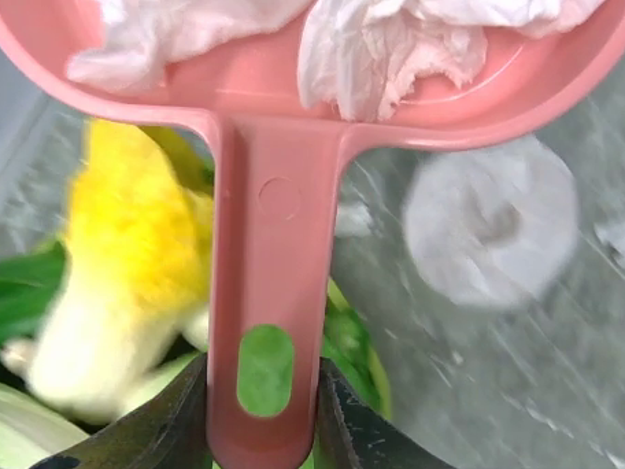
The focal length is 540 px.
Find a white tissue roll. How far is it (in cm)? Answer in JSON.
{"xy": [491, 213], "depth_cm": 33.2}
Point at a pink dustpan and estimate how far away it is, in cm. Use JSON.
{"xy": [281, 154], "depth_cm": 11.2}
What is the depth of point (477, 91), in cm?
13.0
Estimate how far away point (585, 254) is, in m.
0.422
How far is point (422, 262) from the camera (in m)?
0.334
